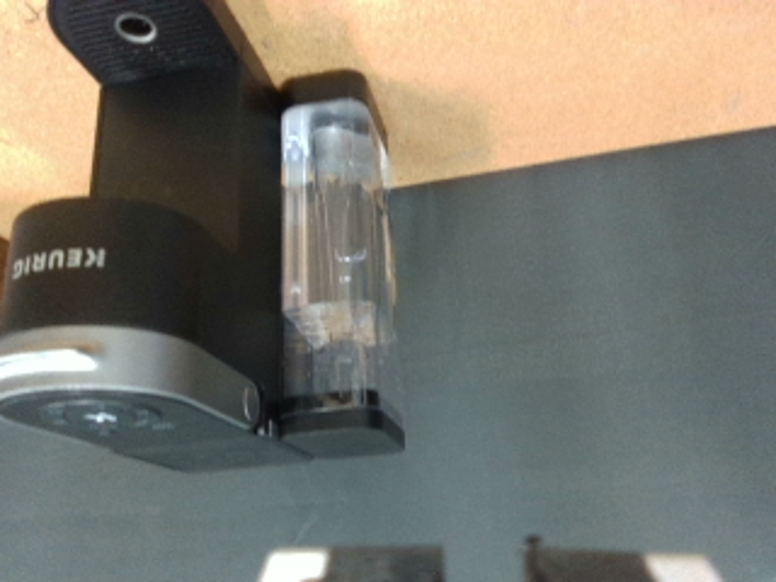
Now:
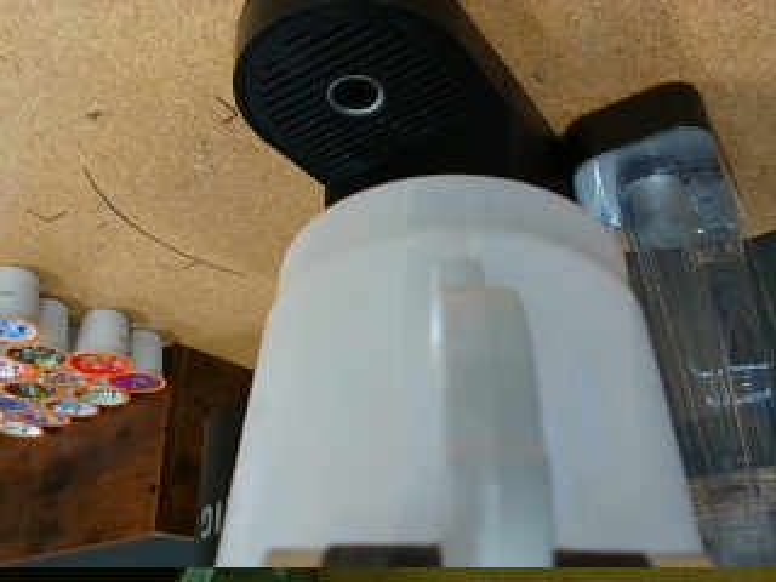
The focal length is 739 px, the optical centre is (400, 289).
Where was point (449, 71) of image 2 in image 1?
[203, 28]
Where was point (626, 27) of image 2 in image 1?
[322, 27]
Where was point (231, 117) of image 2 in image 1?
[33, 19]
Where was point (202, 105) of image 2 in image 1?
[13, 6]
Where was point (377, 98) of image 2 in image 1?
[150, 33]
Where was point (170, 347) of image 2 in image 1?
out of view
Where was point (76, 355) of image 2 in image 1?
out of view
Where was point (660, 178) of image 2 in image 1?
[335, 129]
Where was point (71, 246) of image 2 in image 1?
out of view
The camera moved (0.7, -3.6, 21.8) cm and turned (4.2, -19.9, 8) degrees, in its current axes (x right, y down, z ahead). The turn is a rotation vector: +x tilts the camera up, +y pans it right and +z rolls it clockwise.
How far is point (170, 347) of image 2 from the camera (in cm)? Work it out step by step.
In image 1: out of view, so can't triangulate
Depth ~ 69.8 cm
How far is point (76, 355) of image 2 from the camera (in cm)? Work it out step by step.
In image 1: out of view, so can't triangulate
Depth ~ 60.7 cm
